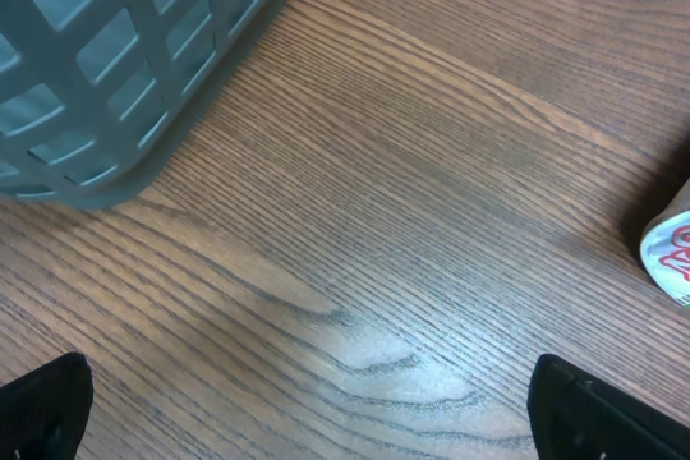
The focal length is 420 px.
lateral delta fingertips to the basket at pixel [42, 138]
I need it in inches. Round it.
3 in to the left.
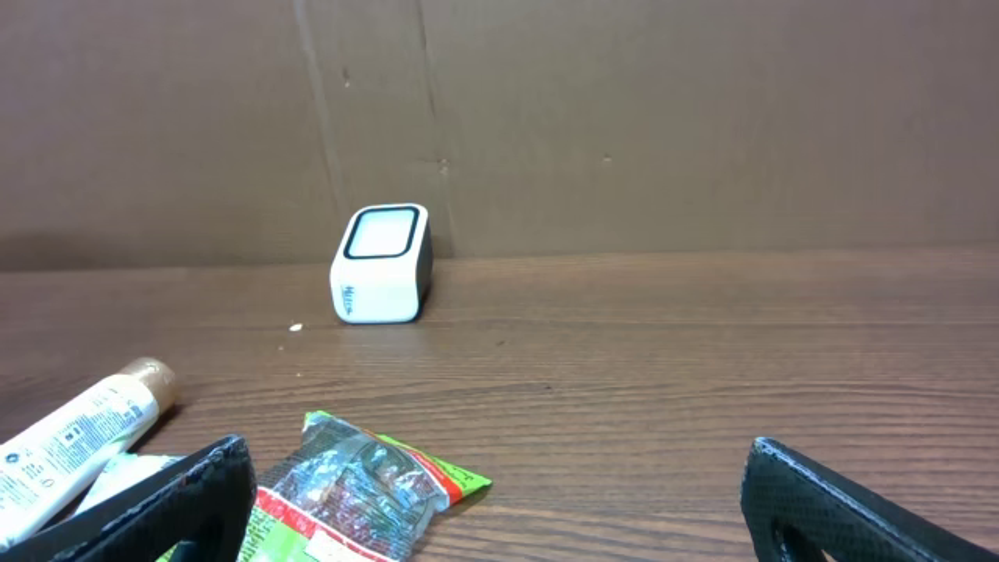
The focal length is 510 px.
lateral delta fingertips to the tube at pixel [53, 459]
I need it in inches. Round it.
11 in to the left.
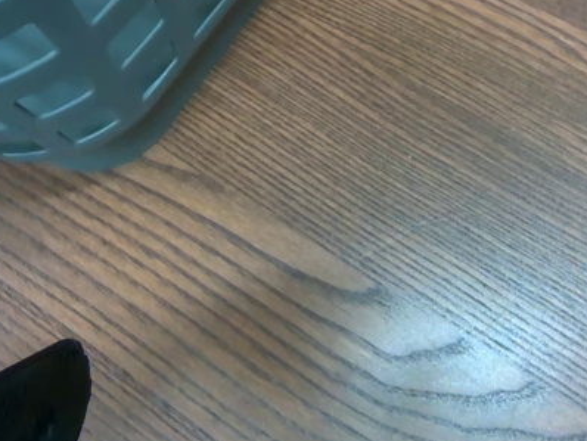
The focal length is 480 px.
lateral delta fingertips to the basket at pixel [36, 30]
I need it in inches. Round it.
3 in to the left.
